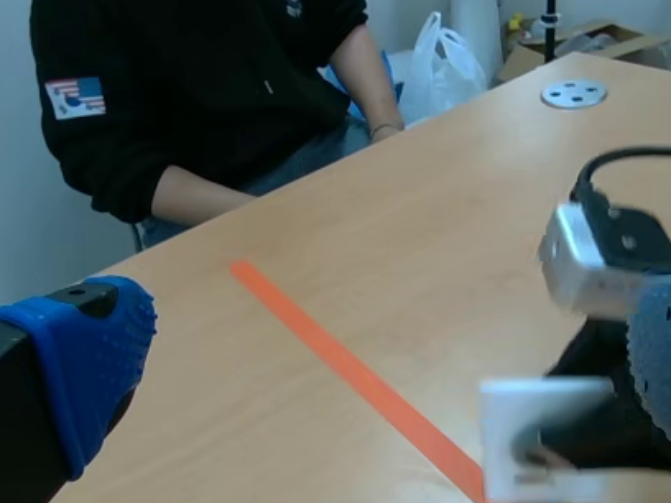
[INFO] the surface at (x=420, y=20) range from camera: 261.6 centimeters
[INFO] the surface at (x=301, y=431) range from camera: 42.5 centimeters
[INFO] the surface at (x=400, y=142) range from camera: 75.7 centimeters
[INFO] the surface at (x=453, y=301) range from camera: 50.9 centimeters
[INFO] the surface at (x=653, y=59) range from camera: 214.1 centimeters
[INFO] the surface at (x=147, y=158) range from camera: 87.3 centimeters
